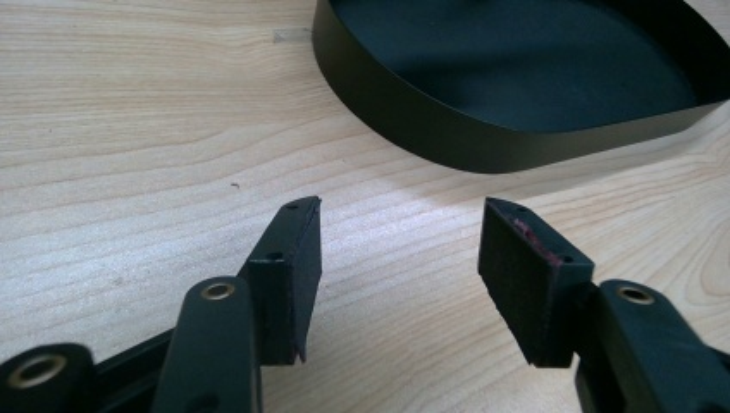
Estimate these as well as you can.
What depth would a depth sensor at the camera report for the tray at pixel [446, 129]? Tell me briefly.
About 15.0 cm.
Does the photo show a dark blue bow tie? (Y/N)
N.
